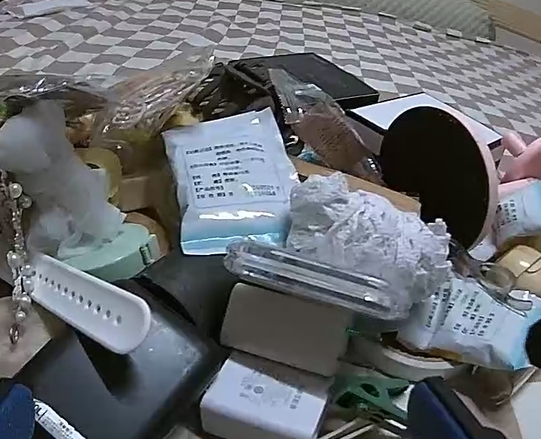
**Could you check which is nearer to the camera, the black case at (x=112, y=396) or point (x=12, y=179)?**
The black case at (x=112, y=396)

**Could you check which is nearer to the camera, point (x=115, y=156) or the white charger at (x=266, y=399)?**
The white charger at (x=266, y=399)

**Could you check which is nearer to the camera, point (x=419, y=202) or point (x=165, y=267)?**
Point (x=165, y=267)

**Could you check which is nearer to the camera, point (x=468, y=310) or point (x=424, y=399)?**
Point (x=424, y=399)

